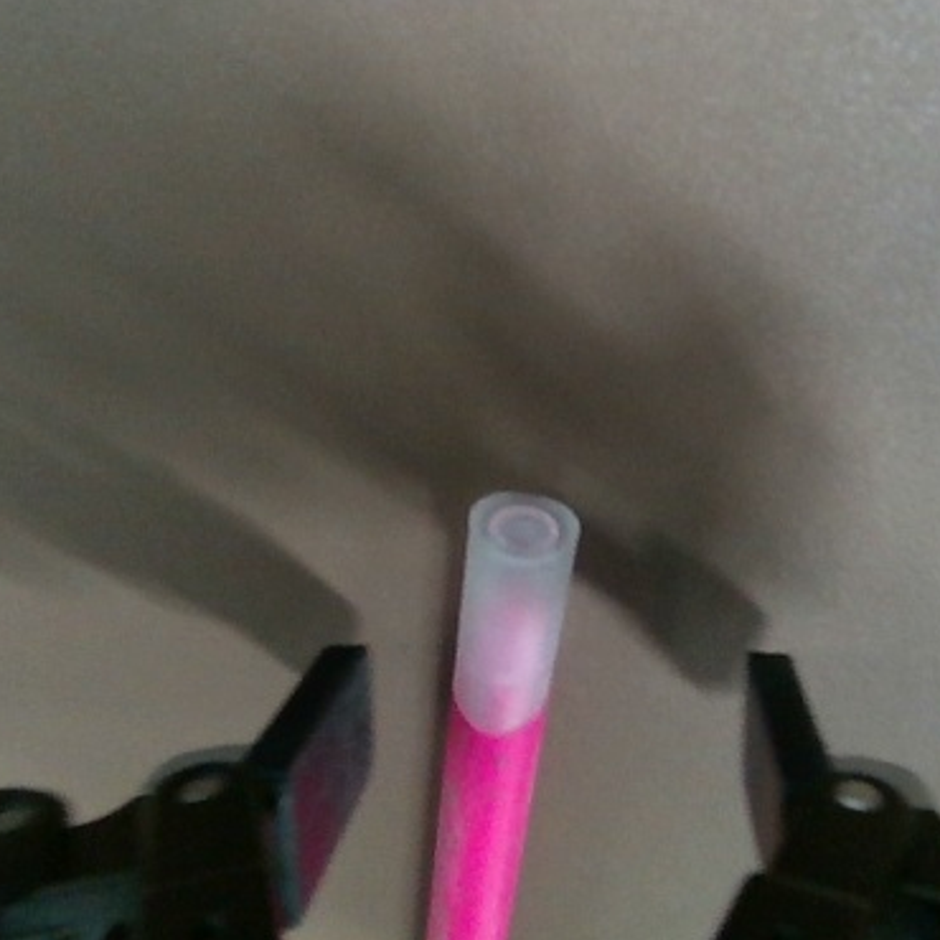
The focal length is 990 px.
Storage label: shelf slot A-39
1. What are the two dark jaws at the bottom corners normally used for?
Gripping and picking things up
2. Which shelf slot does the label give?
The label gives shelf slot A-39.
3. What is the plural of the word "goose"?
Geese
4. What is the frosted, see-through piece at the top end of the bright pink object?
It looks like a translucent plastic cap.
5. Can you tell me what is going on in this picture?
A robot gripper with open dark jaws is over a bright pink, pen-like stick with a frosted end, which lies on a plain greyish surface with shadows across it.
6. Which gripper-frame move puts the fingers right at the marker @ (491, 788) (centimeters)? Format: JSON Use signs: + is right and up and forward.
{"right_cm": -1.0, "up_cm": -0.7, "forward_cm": -0.3}
